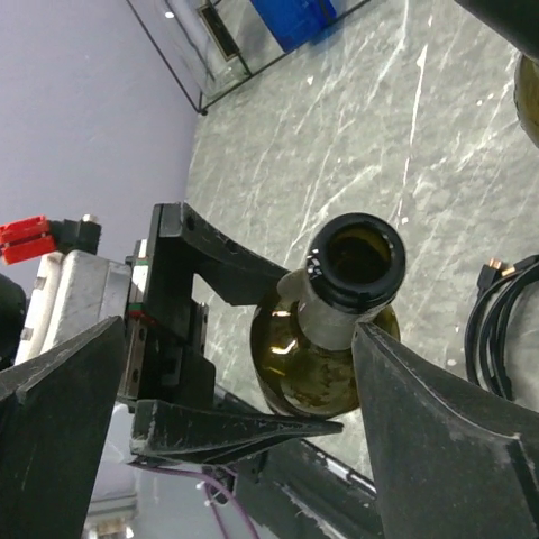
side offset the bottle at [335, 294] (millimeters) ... 28 to the right
